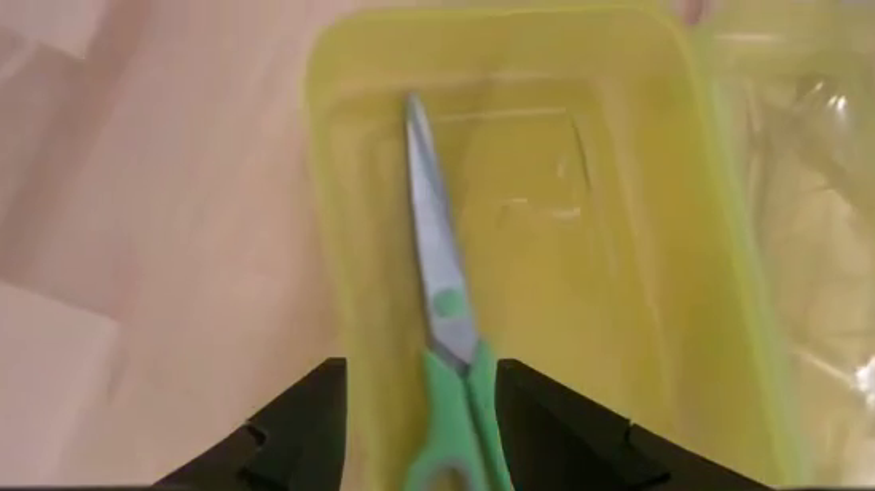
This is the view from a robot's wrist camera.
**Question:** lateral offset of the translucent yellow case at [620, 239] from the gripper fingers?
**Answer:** 8.5 cm right

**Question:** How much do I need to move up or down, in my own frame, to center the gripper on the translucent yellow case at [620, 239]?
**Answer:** 0.3 cm up

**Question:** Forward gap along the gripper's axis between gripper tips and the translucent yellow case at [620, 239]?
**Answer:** 10.3 cm

